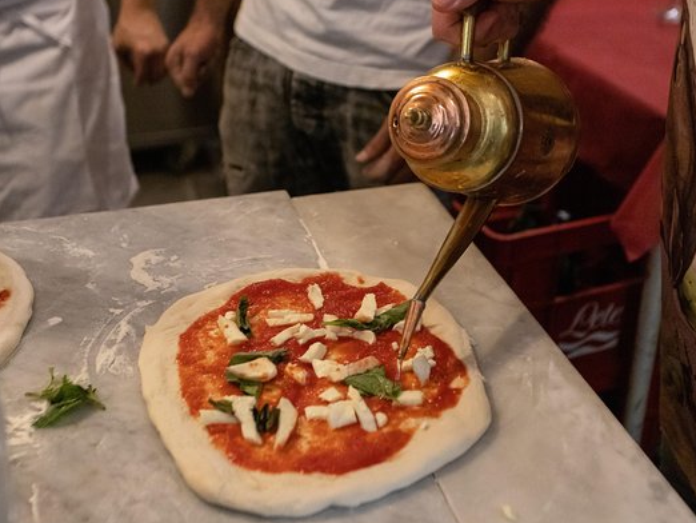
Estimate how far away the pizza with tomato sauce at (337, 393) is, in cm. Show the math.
Opposite edges: (142, 395), (488, 395)
Actual size ≈ 38.6 cm
Size in the image = 488 - 142 = 346 px
Focal length ≈ 850 px
Distance = focal length · actual size / size in the image = 850 · 38.6 / 346 = 94.8 cm
